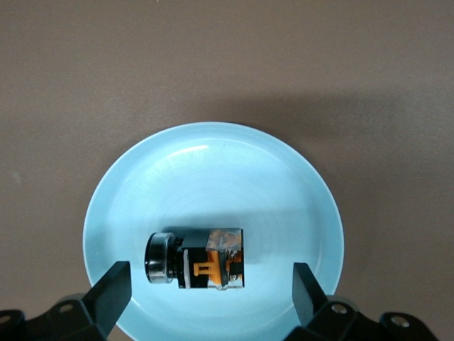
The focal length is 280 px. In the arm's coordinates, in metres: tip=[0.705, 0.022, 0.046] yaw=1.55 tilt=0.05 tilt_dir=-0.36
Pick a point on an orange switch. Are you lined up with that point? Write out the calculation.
Orange switch: pixel (198, 258)
Spot straight below the gripper: (213, 266)
Gap right in the image ≈ -0.010 m
Gap up in the image ≈ 0.005 m
Image right, in the arm's axes = (cos(yaw), sin(yaw)) = (cos(1.55), sin(1.55)) = (0.021, 1.000)
Image up, in the arm's axes = (-sin(yaw), cos(yaw)) = (-1.000, 0.021)
Move = gap right × image right + gap up × image up = -0.010 × (0.021, 1.000) + 0.005 × (-1.000, 0.021) = (-0.005, -0.010) m
Goal = tip + move = (0.705, 0.022) + (-0.005, -0.010) = (0.700, 0.012) m
Length of the move = √((-0.005)² + (-0.010)²) = 0.011 m
Lined up (within 0.02 m)? 0.011 < 0.02, so yes
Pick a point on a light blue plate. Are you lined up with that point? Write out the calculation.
Light blue plate: pixel (213, 142)
Spot straight below the gripper: (213, 266)
Gap right in the image ≈ 0.001 m
Gap up in the image ≈ 0.080 m
Image right, in the arm's axes = (cos(yaw), sin(yaw)) = (cos(1.55), sin(1.55)) = (0.021, 1.000)
Image up, in the arm's axes = (-sin(yaw), cos(yaw)) = (-1.000, 0.021)
Move = gap right × image right + gap up × image up = 0.001 × (0.021, 1.000) + 0.080 × (-1.000, 0.021) = (-0.080, 0.003) m
Goal = tip + move = (0.705, 0.022) + (-0.080, 0.003) = (0.625, 0.025) m
Length of the move = √((-0.080)² + 0.003²) = 0.080 m
Lined up (within 0.02 m)? 0.080 ≥ 0.02, so no
